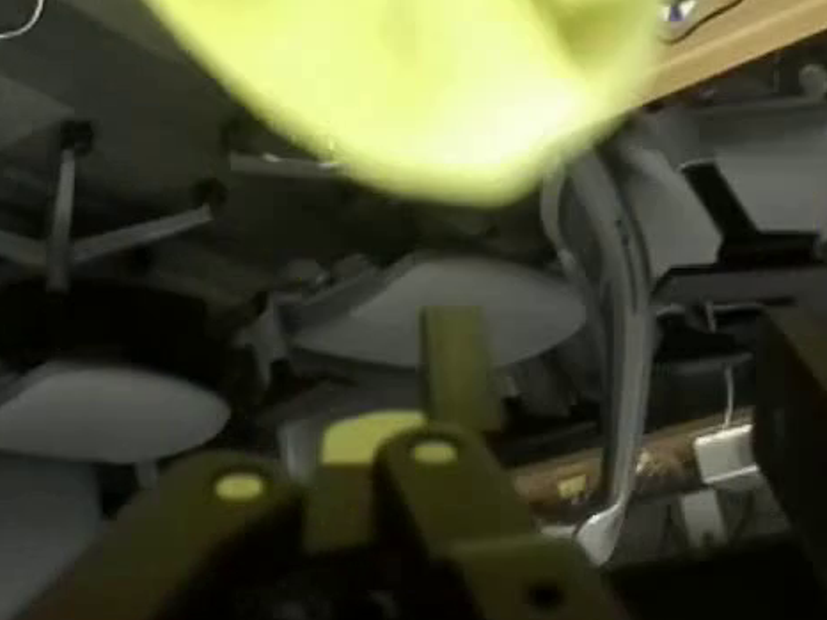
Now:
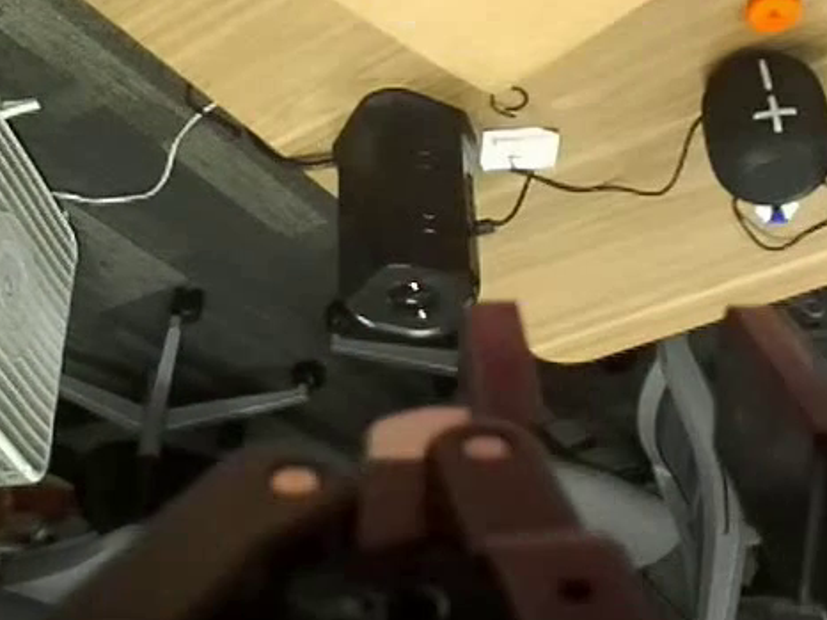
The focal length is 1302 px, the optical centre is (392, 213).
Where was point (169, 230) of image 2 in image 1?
[49, 63]
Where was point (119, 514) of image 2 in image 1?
[37, 350]
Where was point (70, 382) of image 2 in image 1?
out of view
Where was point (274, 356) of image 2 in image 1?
[172, 177]
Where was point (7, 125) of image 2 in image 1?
out of view
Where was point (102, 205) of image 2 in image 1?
out of view
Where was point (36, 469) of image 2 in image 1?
out of view
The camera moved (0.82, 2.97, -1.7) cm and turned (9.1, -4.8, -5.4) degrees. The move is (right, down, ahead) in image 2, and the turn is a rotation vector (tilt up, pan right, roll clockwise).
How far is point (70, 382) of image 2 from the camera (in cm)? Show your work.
Match in image 1: out of view, so can't triangulate
Estimated depth ~ 283.0 cm
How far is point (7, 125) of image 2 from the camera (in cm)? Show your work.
Match in image 1: out of view, so can't triangulate
Estimated depth ~ 220.3 cm
